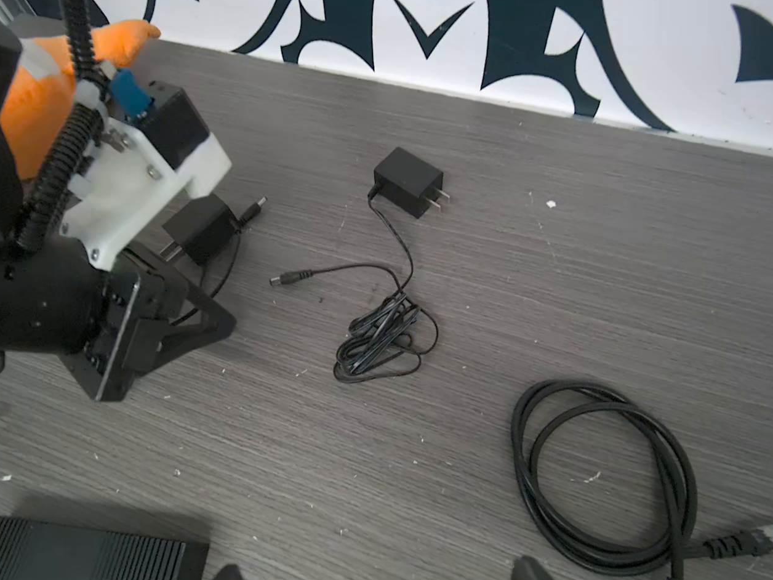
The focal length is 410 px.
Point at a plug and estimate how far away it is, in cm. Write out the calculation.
Location: (408, 180)
Opposite edges: (375, 168), (445, 198)
Size in the image = √((445 − 375)² + (198 − 168)²) = 76 px
Physical size ≈ 6.6 cm
Depth = focal length × physical size / size in the image = 410 × 6.6 / 76 = 35.6 cm
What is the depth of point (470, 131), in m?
0.406
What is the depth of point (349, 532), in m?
0.256
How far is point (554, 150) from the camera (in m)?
0.388
